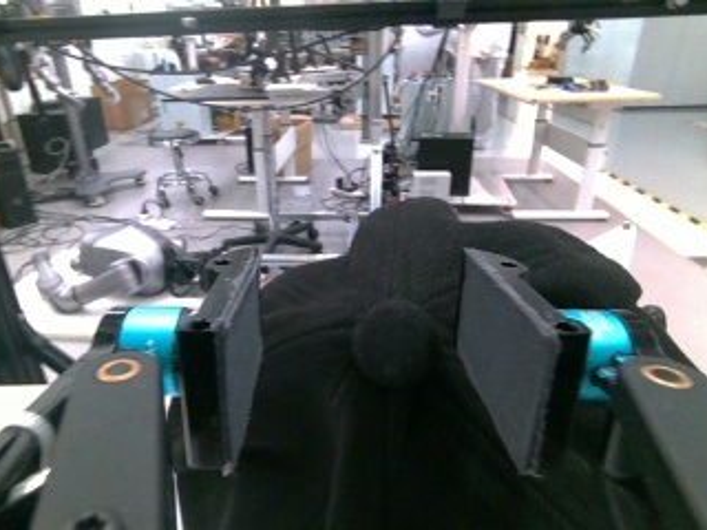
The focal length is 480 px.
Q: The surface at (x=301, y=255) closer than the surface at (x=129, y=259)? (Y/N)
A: N
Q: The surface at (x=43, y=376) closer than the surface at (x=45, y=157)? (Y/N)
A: Y
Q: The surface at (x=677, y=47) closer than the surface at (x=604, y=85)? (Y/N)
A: N
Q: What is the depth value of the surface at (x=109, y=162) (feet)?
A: 12.2 ft
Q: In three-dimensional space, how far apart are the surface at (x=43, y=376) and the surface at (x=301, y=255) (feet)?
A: 3.9 ft
